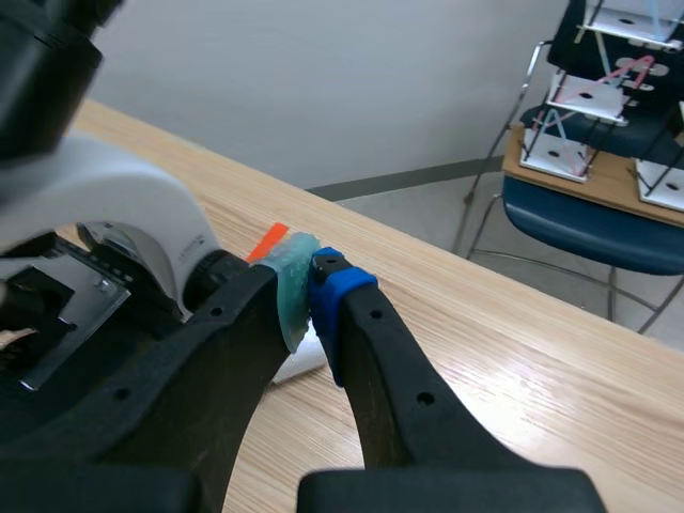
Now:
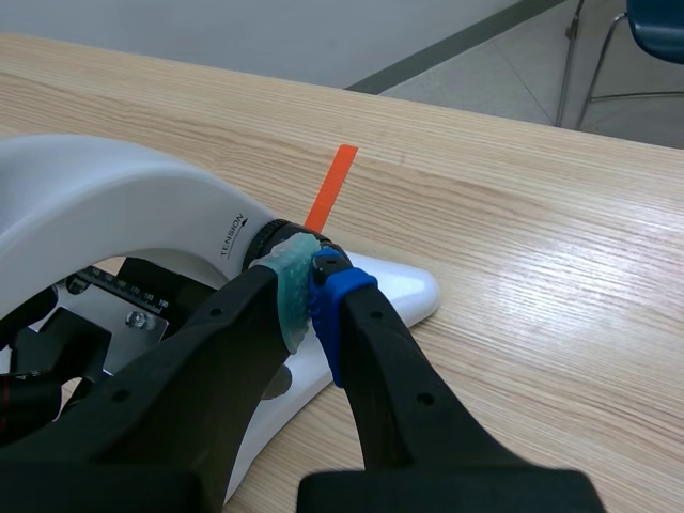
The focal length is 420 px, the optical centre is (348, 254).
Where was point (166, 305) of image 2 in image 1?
[130, 280]
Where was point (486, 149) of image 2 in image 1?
[386, 250]
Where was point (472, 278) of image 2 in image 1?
hidden
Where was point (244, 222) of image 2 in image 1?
[202, 241]
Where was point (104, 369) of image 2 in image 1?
[59, 317]
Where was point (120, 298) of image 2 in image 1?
[89, 268]
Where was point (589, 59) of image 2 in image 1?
[478, 222]
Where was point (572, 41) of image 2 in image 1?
[468, 206]
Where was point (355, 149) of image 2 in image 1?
[287, 228]
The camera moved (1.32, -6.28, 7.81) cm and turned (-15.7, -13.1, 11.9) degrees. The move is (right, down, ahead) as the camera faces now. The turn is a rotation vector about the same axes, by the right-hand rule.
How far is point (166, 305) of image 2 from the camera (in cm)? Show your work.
In image 1: (130, 280)
Lens distortion: small
Without the rotation = (130, 280) rotated by (15.7, 13.1, -11.9) degrees = (237, 199)
Disparity in y = 199 - 305 = -106 px
Pixels from centre = 199 - 254 = -55 px
Depth = (focal length × move down - pixels from centre × move ahead) / disparity = (420 × (-6.28) - (-55) × 7.81) / (-106) = (-2637.6 - (-429.55)) / (-106) = -2208.05 / (-106) = 20.8 cm
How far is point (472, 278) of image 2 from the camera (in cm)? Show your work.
In image 1: hidden, so can't triangulate
Depth ≈ 36.0 cm
